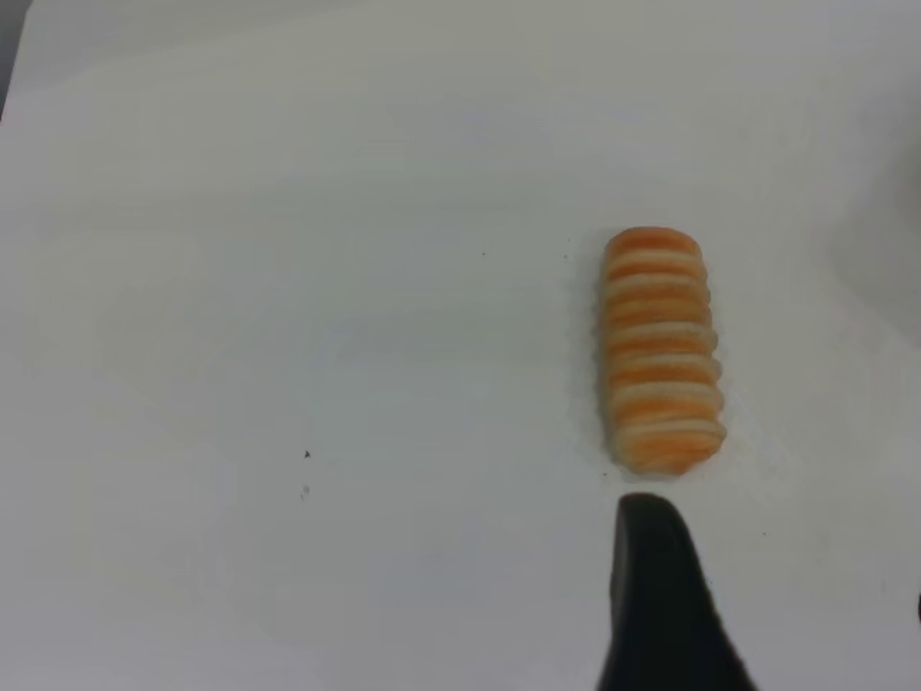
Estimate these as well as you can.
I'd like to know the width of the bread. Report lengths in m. 0.065
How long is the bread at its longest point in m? 0.144
